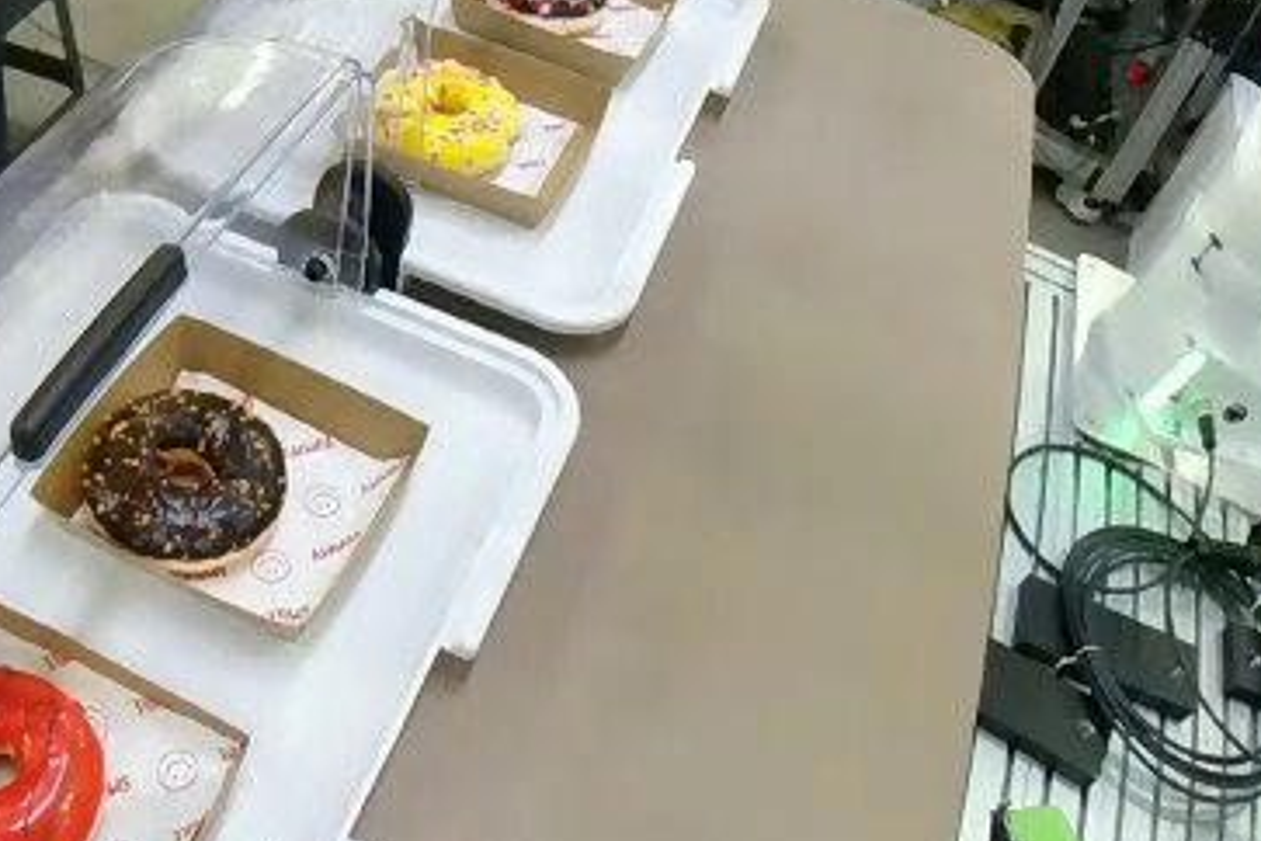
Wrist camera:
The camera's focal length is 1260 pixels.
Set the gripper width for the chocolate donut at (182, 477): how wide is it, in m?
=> 0.092 m
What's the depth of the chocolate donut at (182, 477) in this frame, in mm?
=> 556 mm
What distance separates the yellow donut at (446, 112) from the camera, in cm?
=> 75.5 cm
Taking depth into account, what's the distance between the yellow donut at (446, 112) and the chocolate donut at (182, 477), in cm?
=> 32.0 cm
